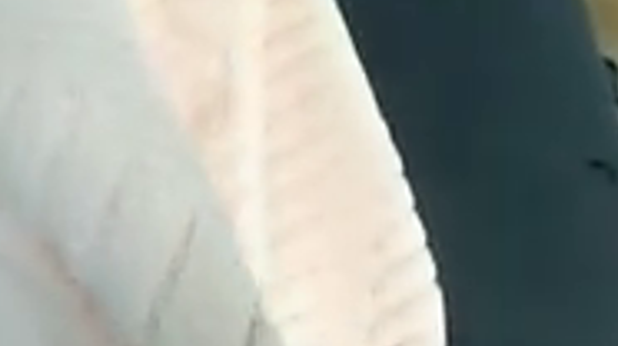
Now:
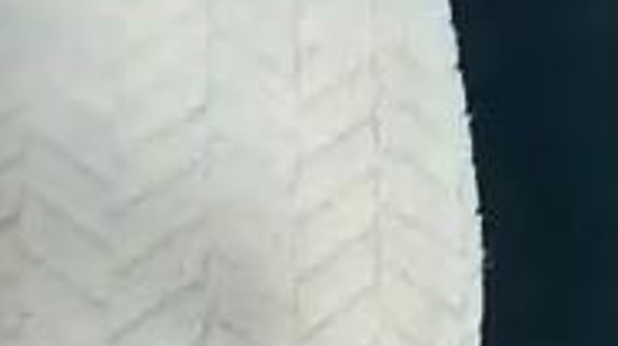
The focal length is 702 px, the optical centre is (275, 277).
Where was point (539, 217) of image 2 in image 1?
[498, 180]
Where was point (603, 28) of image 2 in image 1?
[543, 12]
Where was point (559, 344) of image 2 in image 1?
[524, 284]
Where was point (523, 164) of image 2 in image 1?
[480, 136]
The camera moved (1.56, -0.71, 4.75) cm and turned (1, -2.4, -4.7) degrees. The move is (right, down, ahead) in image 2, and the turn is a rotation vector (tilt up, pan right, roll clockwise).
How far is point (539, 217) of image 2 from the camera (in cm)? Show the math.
Match in image 1: (498, 180)
Lens distortion: too large to triangulate
Estimated depth ≈ 26.0 cm
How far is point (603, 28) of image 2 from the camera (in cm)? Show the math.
Match in image 1: (543, 12)
Lens distortion: too large to triangulate
Estimated depth ≈ 28.7 cm
